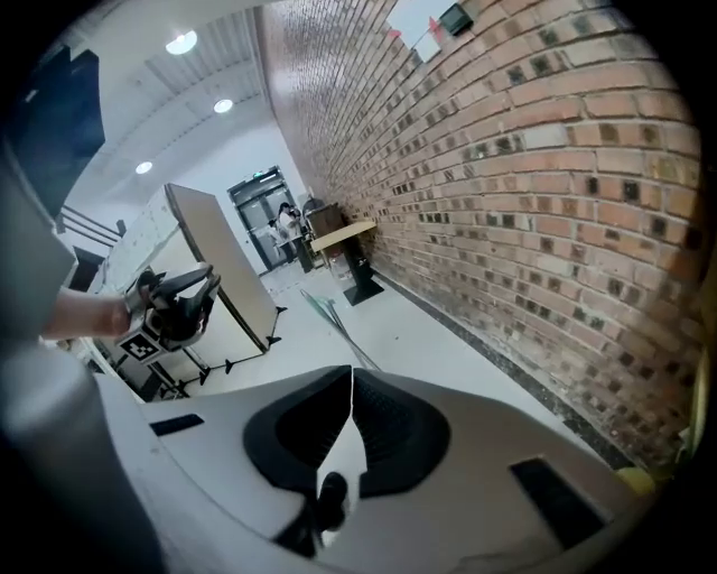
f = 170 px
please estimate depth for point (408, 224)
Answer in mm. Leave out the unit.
1006
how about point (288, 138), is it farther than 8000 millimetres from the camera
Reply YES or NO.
NO
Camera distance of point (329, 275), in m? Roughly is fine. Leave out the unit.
2.89
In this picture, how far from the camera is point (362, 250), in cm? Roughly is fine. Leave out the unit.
227
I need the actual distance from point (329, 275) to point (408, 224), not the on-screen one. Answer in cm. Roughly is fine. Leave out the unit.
204
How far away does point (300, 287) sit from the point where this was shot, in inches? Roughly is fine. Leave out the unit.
115
